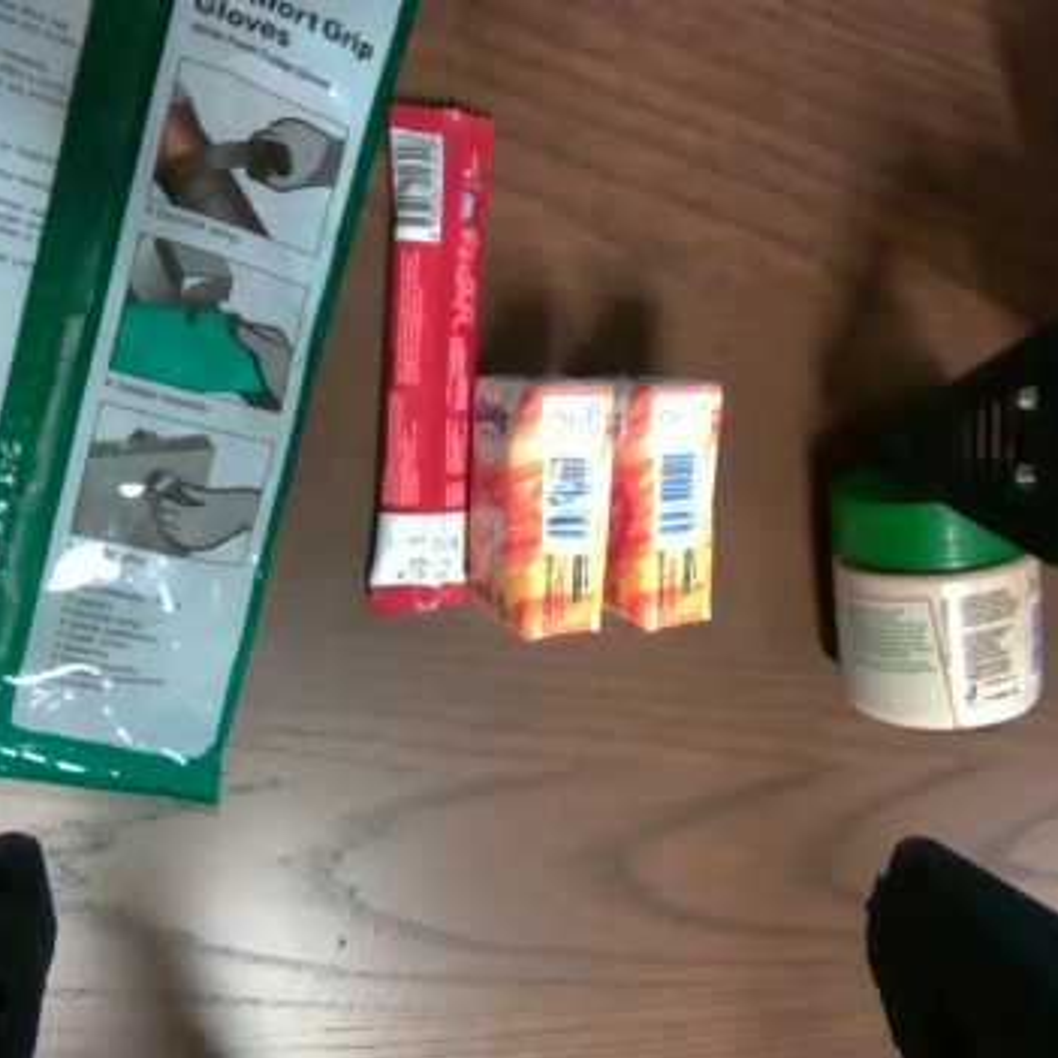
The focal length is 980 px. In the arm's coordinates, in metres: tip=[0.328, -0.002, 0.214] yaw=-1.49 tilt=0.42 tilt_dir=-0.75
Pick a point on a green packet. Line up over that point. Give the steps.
Green packet: at (100, 161)
Where the gripper would land: (229, 538)
Error right in the image ≈ -0.031 m
Error up in the image ≈ 0.104 m
Image right, in the arm's axes = (cos(yaw), sin(yaw)) = (cos(-1.49), sin(-1.49)) = (0.081, -0.997)
Image up, in the arm's axes = (-sin(yaw), cos(yaw)) = (0.997, 0.081)
Move = error right · image right + error up · image up = -0.031 · (0.081, -0.997) + 0.104 · (0.997, 0.081) = (0.101, 0.039) m
New position = tip + move = (0.328, -0.002) + (0.101, 0.039) = (0.429, 0.037) m
Distance to move = √(0.101² + 0.039²) = 0.108 m
Lined up to begin with (within 0.02 m)? 0.108 ≥ 0.02, so no
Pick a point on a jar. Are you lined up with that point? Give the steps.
Jar: at (938, 589)
Where the gripper would land: (229, 538)
Error right in the image ≈ 0.224 m
Error up in the image ≈ -0.019 m
Image right, in the arm's axes = (cos(yaw), sin(yaw)) = (cos(-1.49), sin(-1.49)) = (0.081, -0.997)
Image up, in the arm's axes = (-sin(yaw), cos(yaw)) = (0.997, 0.081)
Move = error right · image right + error up · image up = 0.224 · (0.081, -0.997) + (-0.019) · (0.997, 0.081) = (-0.001, -0.225) m
New position = tip + move = (0.328, -0.002) + (-0.001, -0.225) = (0.327, -0.227) m
Distance to move = √((-0.001)² + (-0.225)²) = 0.225 m
Lined up (within 0.02 m)? 0.225 ≥ 0.02, so no
